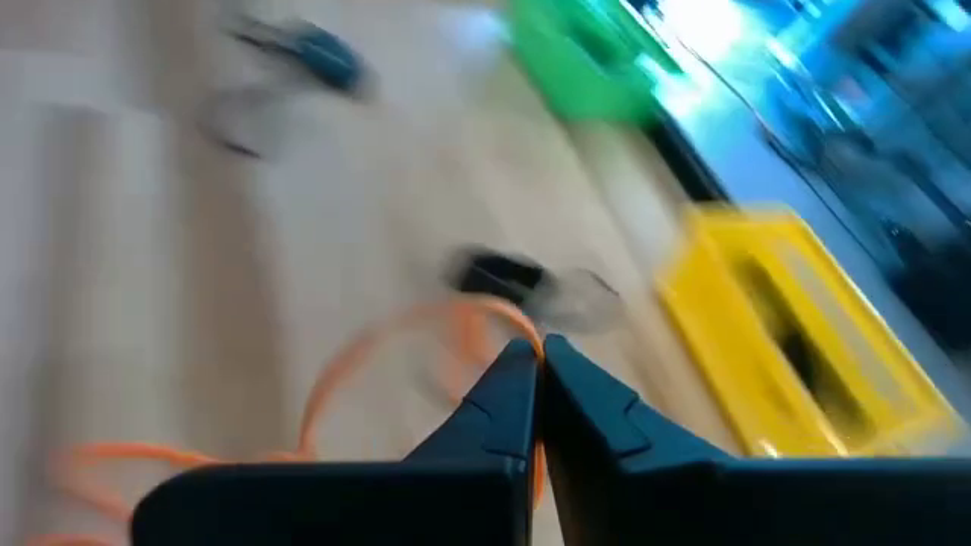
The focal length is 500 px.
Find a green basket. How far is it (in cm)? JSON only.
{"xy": [565, 52], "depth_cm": 36.7}
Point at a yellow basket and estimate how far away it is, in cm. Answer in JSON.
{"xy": [824, 389], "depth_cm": 31.8}
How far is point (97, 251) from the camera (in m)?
0.205
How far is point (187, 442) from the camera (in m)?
0.179
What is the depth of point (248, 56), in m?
0.305
